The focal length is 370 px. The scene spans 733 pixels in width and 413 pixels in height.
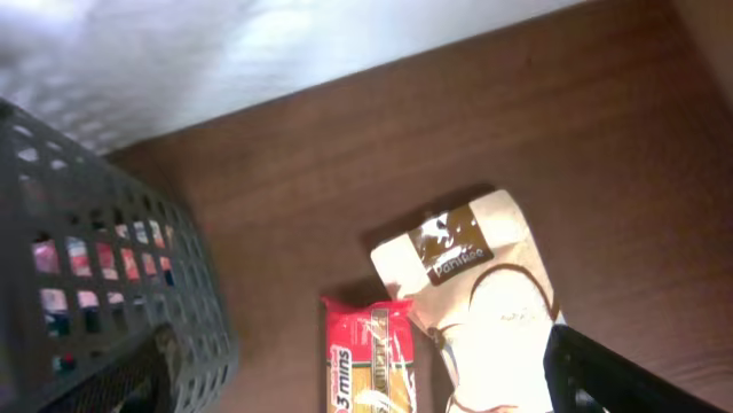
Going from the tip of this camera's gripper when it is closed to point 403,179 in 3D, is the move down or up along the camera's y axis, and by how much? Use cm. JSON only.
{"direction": "up", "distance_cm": 6.5}

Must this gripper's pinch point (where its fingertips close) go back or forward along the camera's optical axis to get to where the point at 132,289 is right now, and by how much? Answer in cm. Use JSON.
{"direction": "forward", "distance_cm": 16.1}

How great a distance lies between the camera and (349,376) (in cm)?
35.0

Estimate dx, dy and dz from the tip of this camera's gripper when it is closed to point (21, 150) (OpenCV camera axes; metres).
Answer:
(-0.200, -0.067, 0.121)

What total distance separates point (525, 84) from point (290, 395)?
438 millimetres

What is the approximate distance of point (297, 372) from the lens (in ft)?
1.30

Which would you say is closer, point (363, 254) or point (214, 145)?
point (363, 254)

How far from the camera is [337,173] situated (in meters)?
0.44

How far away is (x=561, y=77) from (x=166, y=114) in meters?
0.47

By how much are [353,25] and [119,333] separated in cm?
34.0

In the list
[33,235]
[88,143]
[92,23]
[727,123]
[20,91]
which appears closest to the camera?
[33,235]

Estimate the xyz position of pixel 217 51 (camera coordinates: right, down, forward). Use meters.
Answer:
(-0.147, -0.156, 0.372)

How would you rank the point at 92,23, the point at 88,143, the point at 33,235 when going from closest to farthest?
the point at 33,235
the point at 92,23
the point at 88,143

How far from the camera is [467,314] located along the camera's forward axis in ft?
1.16

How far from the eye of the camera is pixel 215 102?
1.497ft

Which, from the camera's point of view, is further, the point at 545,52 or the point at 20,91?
the point at 545,52

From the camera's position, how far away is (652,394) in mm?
62

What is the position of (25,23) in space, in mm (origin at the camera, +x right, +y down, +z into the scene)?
(-266, -143, 291)

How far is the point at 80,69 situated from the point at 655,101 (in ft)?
1.96

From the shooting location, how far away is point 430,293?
14.81 inches

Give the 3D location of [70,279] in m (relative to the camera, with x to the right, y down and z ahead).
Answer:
(-0.164, 0.041, 0.206)

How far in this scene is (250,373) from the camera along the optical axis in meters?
0.40

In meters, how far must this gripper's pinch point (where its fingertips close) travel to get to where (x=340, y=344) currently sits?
0.28

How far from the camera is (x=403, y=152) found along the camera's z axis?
1.436 ft

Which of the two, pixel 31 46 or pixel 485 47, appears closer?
pixel 31 46

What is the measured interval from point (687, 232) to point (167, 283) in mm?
498

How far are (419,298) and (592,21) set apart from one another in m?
0.39
